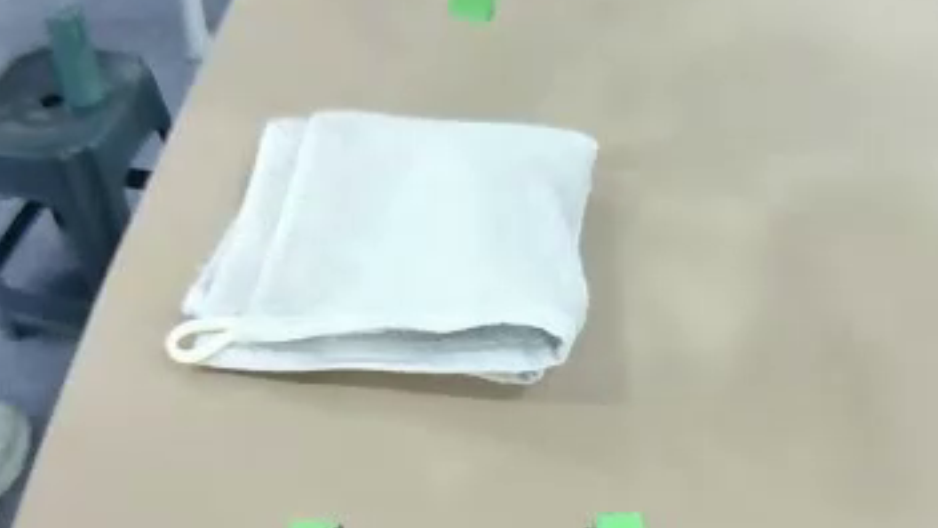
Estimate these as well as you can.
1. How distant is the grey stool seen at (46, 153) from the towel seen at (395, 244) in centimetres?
~94.9 cm
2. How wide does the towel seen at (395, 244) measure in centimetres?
~19.5 cm
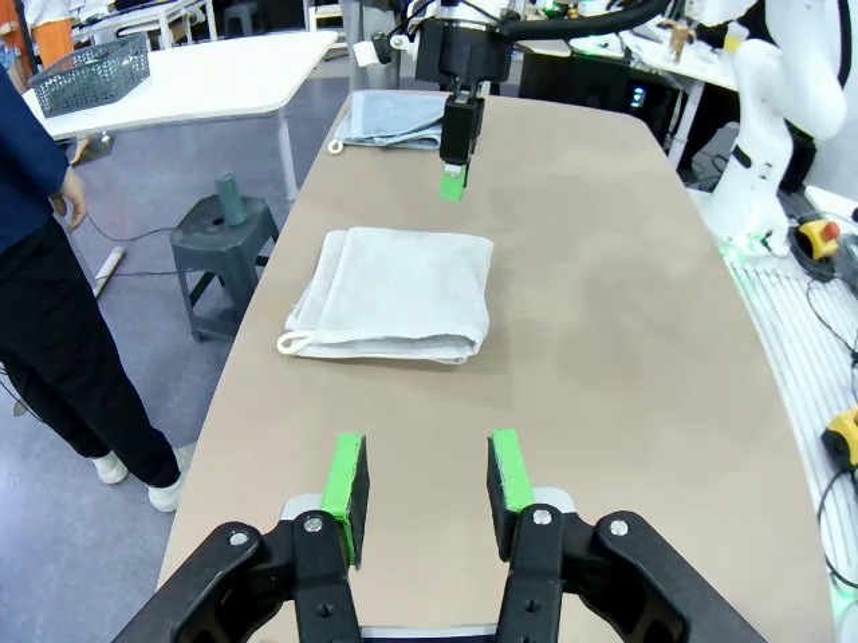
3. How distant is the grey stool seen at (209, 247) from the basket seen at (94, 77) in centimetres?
~59.8 cm
